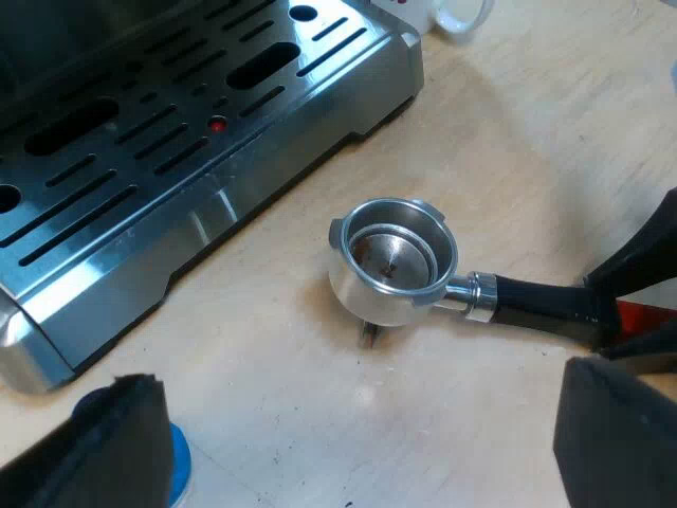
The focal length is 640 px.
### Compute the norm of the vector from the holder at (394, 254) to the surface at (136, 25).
8.6 in

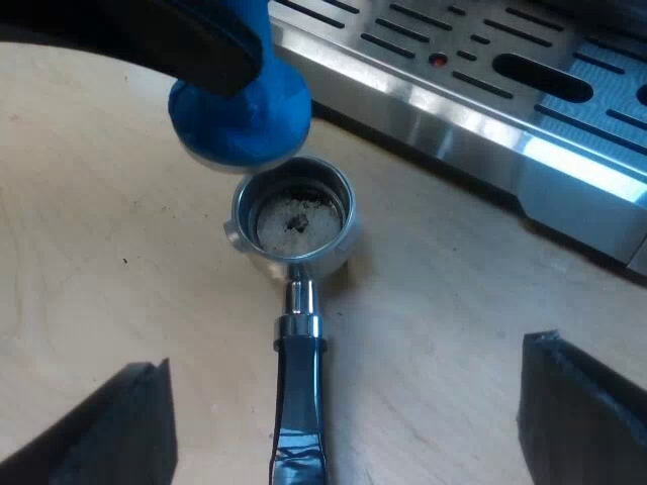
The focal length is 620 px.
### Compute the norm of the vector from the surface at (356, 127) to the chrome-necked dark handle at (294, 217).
4.0 in

